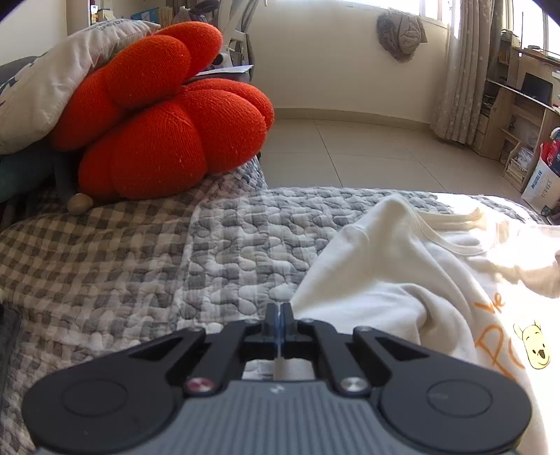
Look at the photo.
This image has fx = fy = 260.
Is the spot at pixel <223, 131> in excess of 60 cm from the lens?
no
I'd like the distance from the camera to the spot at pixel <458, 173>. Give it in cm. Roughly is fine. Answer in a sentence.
The camera's distance to the spot at pixel <458, 173> comes out to 138 cm.
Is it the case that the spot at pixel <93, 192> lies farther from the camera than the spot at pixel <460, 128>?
no
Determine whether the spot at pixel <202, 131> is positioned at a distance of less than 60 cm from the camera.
yes
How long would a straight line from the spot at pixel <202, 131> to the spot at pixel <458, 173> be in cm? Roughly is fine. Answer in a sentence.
The direct distance between the spot at pixel <202, 131> and the spot at pixel <458, 173> works out to 172 cm.
